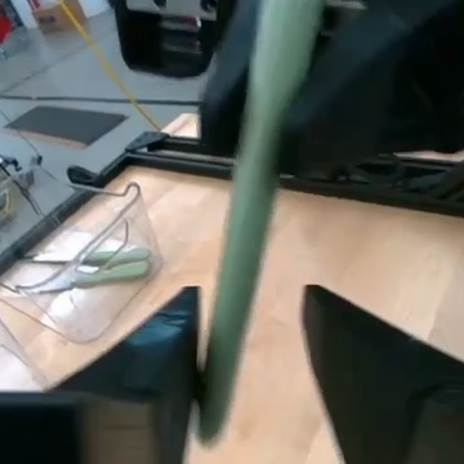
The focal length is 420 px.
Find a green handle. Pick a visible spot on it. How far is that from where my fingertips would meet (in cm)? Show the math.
Where the fingertips would meet: pixel (249, 309), depth ≈ 11.0 cm
Green handle: pixel (132, 271), depth ≈ 52.7 cm
Forward = object depth − fingertip depth = 52.7 − 11.0 = 41.7 cm
Right of the fingertips ≈ -11.0 cm
Down from the fingertips ≈ 2.5 cm
Total distance = √(forward² + right² + down²) = √(41.7² + (-11.0)² + 2.5²) = 43.2 cm
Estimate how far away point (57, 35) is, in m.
5.366
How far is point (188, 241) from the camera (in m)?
0.553
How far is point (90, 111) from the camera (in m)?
3.616
